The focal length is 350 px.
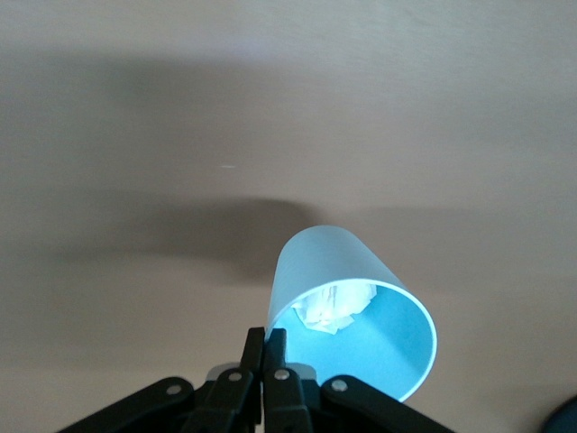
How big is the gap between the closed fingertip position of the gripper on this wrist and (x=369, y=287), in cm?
8.0

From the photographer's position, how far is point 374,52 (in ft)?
0.703

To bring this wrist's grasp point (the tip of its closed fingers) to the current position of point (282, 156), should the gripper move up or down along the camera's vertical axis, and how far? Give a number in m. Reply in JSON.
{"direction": "up", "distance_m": 0.102}

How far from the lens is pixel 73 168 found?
240mm

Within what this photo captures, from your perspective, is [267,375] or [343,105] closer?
[267,375]

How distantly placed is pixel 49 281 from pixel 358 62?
0.945 ft

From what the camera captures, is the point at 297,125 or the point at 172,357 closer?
the point at 297,125

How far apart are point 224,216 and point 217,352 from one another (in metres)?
0.139

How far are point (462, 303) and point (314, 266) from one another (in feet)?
0.670

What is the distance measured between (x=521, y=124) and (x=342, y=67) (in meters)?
0.131

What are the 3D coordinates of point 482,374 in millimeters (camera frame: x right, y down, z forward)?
(191, 156, 344)

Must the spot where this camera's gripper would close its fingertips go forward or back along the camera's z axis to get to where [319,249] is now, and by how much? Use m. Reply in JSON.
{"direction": "forward", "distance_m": 0.020}

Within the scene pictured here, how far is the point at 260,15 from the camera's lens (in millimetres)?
204

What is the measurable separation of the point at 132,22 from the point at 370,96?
0.151 metres

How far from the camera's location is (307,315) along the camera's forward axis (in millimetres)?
214

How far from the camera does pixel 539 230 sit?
27.3cm

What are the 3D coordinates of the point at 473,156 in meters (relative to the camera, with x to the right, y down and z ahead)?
(0.129, -0.043, 0.245)

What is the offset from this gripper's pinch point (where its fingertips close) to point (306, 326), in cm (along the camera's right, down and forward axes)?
(2.1, 0.7, 5.3)

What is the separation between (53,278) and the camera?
0.279 metres

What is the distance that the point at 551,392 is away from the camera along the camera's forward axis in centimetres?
35.8

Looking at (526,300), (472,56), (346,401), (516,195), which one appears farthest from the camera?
(526,300)

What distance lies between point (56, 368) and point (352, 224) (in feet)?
0.998

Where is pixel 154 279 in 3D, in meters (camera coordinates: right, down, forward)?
(-0.111, 0.050, 0.282)

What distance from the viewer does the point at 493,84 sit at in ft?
0.736

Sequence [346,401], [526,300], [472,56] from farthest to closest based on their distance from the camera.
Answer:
[526,300] > [472,56] > [346,401]

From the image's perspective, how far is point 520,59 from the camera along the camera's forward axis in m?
0.218

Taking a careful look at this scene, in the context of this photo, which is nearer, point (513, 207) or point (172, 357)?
point (513, 207)
